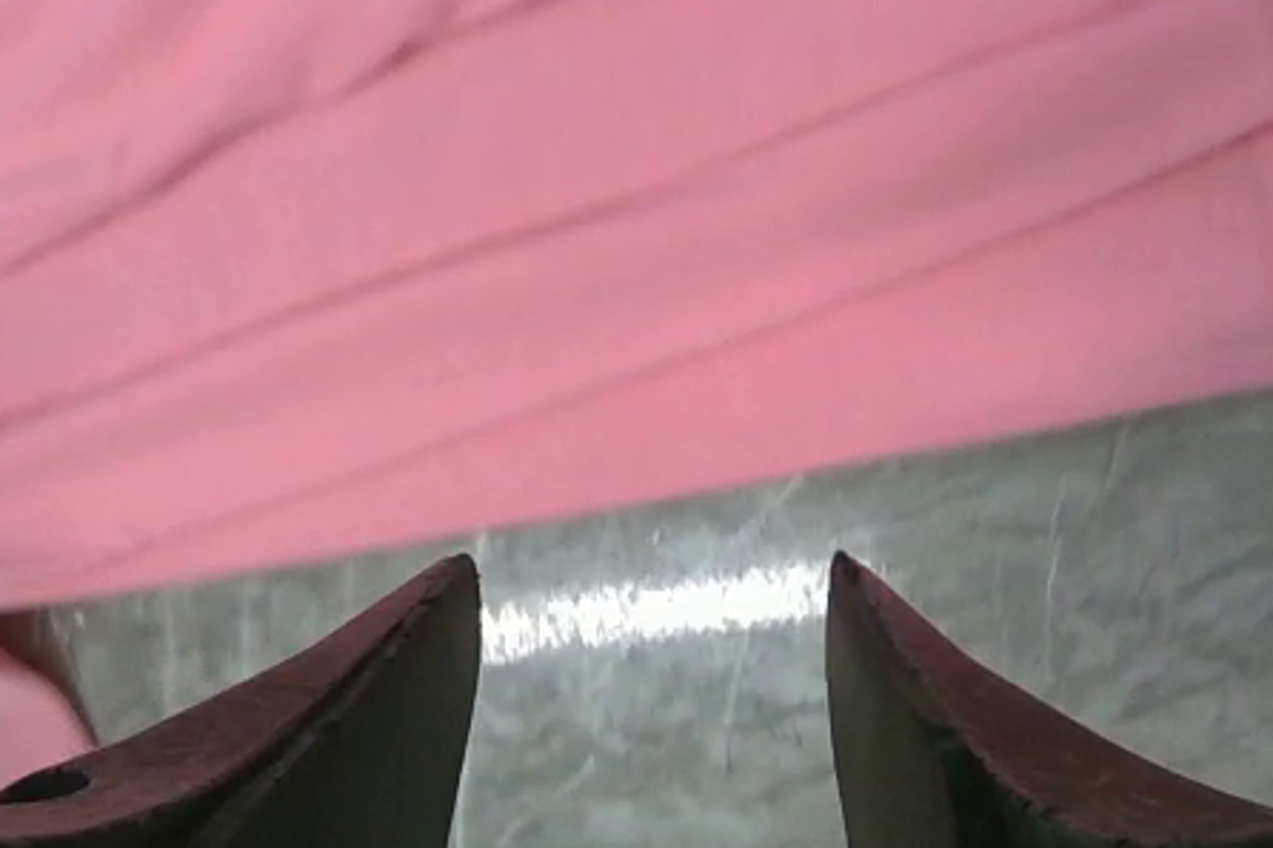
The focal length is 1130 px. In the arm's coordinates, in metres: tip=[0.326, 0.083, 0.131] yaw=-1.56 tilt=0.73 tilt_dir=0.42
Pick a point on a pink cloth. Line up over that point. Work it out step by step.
Pink cloth: at (281, 167)
Going straight down, the gripper lands at: (845, 422)
Error right in the picture: about -0.150 m
Error up in the picture: about 0.060 m
Picture right, in the arm's axes = (cos(yaw), sin(yaw)) = (cos(-1.56), sin(-1.56)) = (0.011, -1.000)
Picture up, in the arm's axes = (-sin(yaw), cos(yaw)) = (1.000, 0.011)
Move = error right * picture right + error up * picture up = -0.150 * (0.011, -1.000) + 0.060 * (1.000, 0.011) = (0.058, 0.151) m
New position = tip + move = (0.326, 0.083) + (0.058, 0.151) = (0.384, 0.234) m
Distance to move = sqrt(0.058^2 + 0.151^2) = 0.162 m
Lined up before moving (within 0.02 m)? 0.162 >= 0.02, so no
